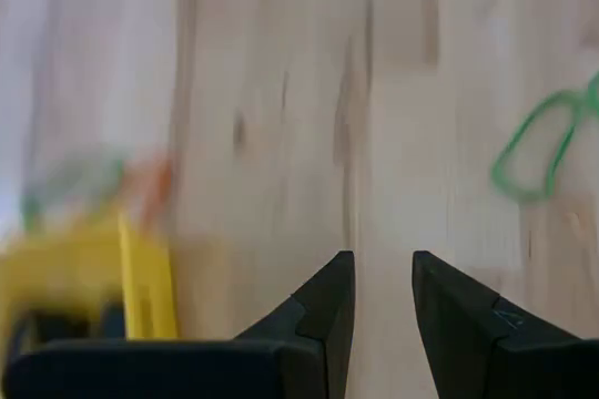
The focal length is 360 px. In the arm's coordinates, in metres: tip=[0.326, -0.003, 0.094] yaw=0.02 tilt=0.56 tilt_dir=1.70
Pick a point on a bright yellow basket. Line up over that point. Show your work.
Bright yellow basket: at (80, 267)
Going straight down, the gripper lands at: (381, 272)
Offset right in the image ~ -0.174 m
Offset up in the image ~ 0.001 m
Image right, in the arm's axes = (cos(yaw), sin(yaw)) = (cos(0.02), sin(0.02)) = (1.000, 0.020)
Image up, in the arm's axes = (-sin(yaw), cos(yaw)) = (-0.020, 1.000)
Move = offset right * image right + offset up * image up = -0.174 * (1.000, 0.020) + 0.001 * (-0.020, 1.000) = (-0.174, -0.002) m
Goal = tip + move = (0.326, -0.003) + (-0.174, -0.002) = (0.152, -0.005) m
Distance to move = sqrt((-0.174)**2 + (-0.002)**2) = 0.174 m
Lined up to begin with (within 0.02 m)? 0.174 >= 0.02, so no
